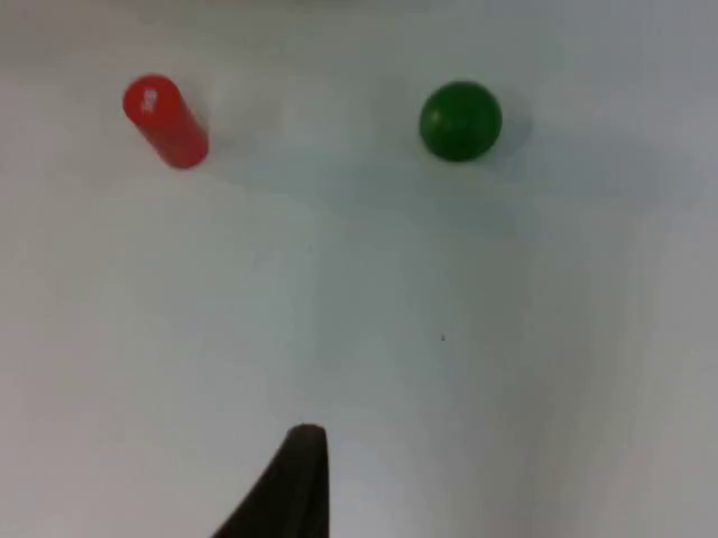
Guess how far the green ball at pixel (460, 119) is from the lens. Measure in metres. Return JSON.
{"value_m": 0.361}
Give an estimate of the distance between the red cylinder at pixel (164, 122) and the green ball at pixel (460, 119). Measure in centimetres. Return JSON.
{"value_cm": 15.2}
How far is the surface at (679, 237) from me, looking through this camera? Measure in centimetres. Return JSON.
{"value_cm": 37.7}
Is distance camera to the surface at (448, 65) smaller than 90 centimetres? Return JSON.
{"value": true}
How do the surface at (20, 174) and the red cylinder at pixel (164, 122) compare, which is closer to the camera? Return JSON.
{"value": "red cylinder at pixel (164, 122)"}
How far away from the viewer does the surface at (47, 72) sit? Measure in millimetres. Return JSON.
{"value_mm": 418}
